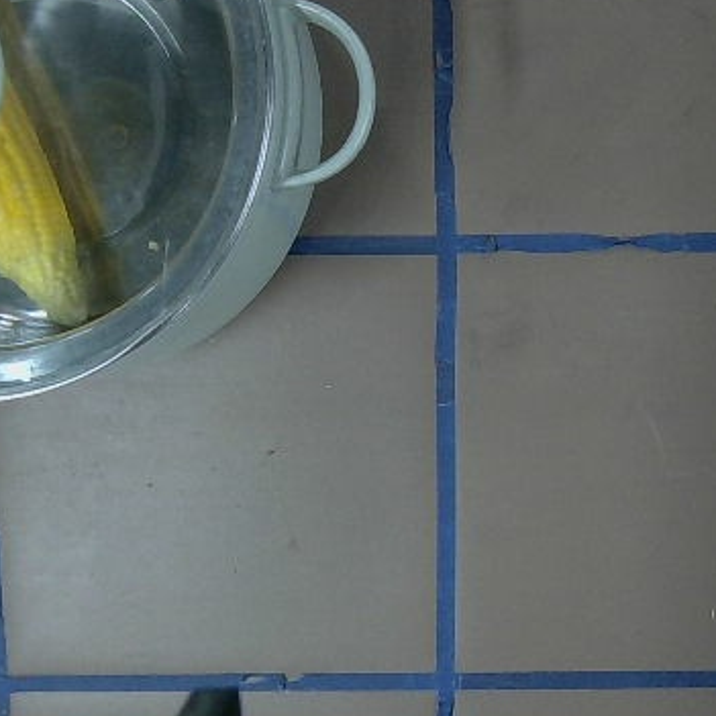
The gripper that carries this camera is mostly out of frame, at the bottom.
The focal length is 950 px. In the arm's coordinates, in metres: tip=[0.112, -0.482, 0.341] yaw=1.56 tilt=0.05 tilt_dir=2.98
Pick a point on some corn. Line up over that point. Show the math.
Corn: pixel (5, 196)
Going straight down, the gripper lands at: (475, 432)
Gap right in the image ~ -0.196 m
Gap up in the image ~ 0.116 m
Image right, in the arm's axes = (cos(yaw), sin(yaw)) = (cos(1.56), sin(1.56)) = (0.011, 1.000)
Image up, in the arm's axes = (-sin(yaw), cos(yaw)) = (-1.000, 0.011)
Move = gap right * image right + gap up * image up = -0.196 * (0.011, 1.000) + 0.116 * (-1.000, 0.011) = (-0.118, -0.195) m
Target = tip + move = (0.112, -0.482) + (-0.118, -0.195) = (-0.006, -0.677) m
Length of the move = sqrt((-0.118)**2 + (-0.195)**2) = 0.228 m
Lined up already (within 0.02 m)? 0.228 >= 0.02, so no
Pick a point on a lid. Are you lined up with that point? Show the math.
Lid: pixel (35, 94)
Going straight down, the gripper lands at: (475, 432)
Gap right in the image ~ -0.197 m
Gap up in the image ~ 0.166 m
Image right, in the arm's axes = (cos(yaw), sin(yaw)) = (cos(1.56), sin(1.56)) = (0.011, 1.000)
Image up, in the arm's axes = (-sin(yaw), cos(yaw)) = (-1.000, 0.011)
Move = gap right * image right + gap up * image up = -0.197 * (0.011, 1.000) + 0.166 * (-1.000, 0.011) = (-0.168, -0.195) m
Target = tip + move = (0.112, -0.482) + (-0.168, -0.195) = (-0.056, -0.677) m
Length of the move = sqrt((-0.168)**2 + (-0.195)**2) = 0.257 m
Lined up (within 0.02 m)? 0.257 >= 0.02, so no
